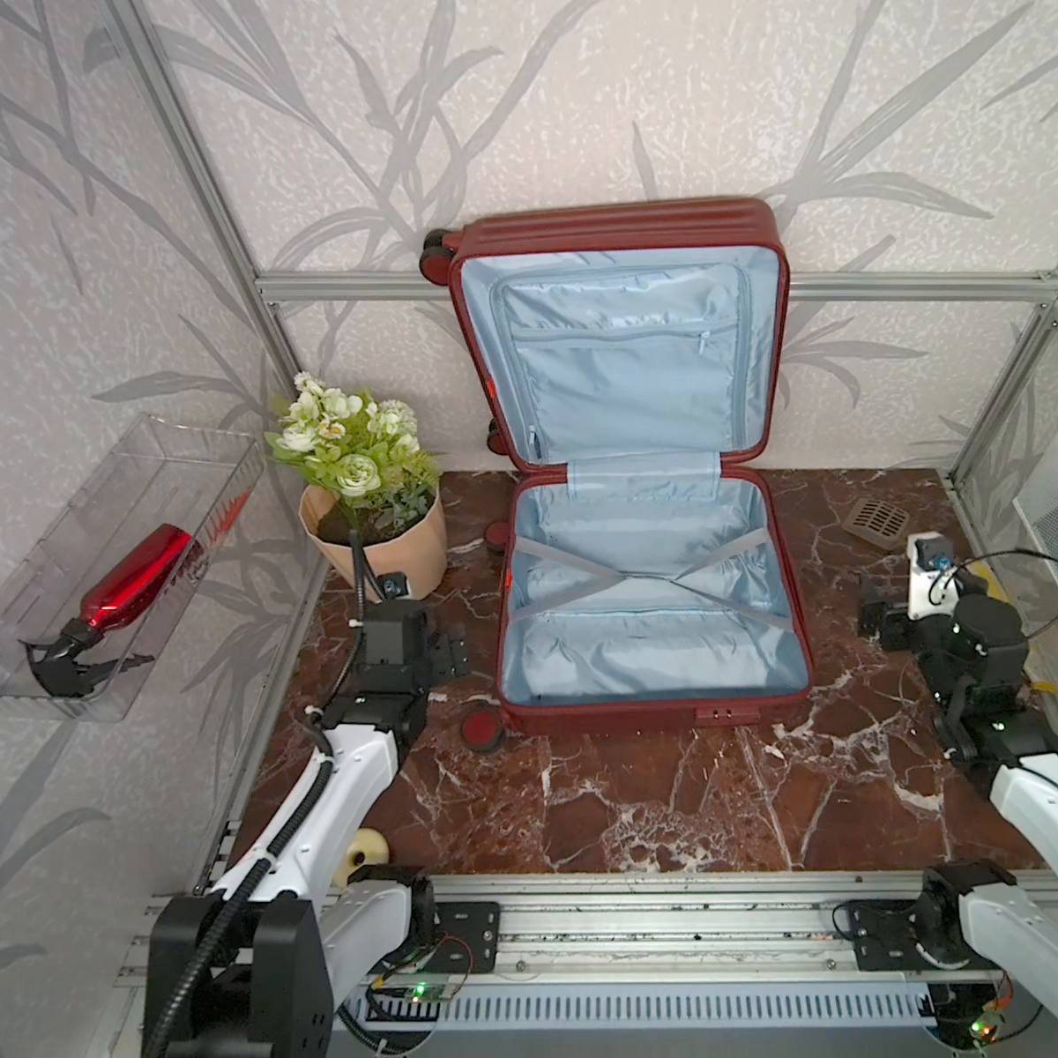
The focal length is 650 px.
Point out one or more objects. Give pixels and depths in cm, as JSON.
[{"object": "white green artificial flowers", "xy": [393, 474], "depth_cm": 98.0}]
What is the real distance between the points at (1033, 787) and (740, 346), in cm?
61.4
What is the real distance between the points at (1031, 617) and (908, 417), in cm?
40.0
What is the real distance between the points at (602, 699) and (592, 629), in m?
0.14
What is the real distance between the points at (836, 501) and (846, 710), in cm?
41.5
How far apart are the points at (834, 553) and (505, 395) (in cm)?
61.0
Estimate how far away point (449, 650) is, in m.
0.79
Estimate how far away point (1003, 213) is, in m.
0.91
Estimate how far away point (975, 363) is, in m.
1.09
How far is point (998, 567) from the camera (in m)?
1.16
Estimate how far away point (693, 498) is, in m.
1.11
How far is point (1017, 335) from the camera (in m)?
1.05
